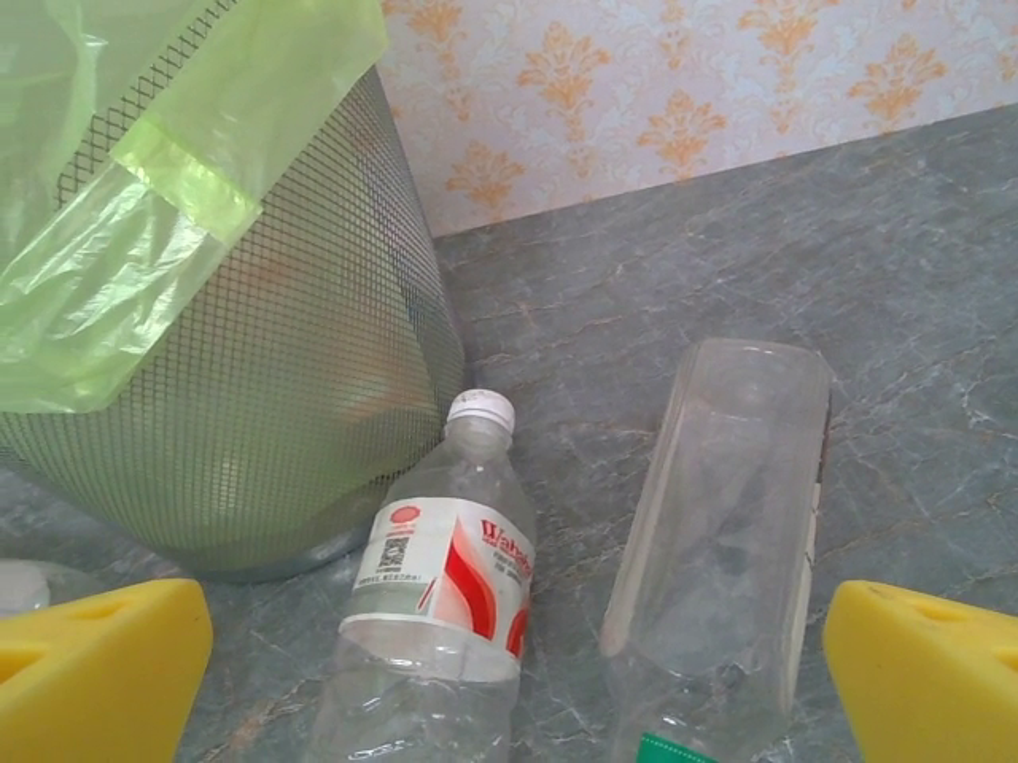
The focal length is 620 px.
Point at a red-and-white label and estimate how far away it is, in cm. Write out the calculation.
Position in the image: (454, 560)
Edges: (365, 554), (529, 586)
Size in pixels = sqrt((529 - 365)**2 + (586 - 554)**2) = 167 px
Physical size ~ 6.5 cm
Depth = focal length * physical size / size in pixels = 620 * 6.5 / 167 = 24.1 cm
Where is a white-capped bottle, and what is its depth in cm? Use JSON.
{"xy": [422, 687], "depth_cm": 19.9}
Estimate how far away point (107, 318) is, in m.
0.163
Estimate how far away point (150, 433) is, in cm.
22.3
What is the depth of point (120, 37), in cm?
13.3
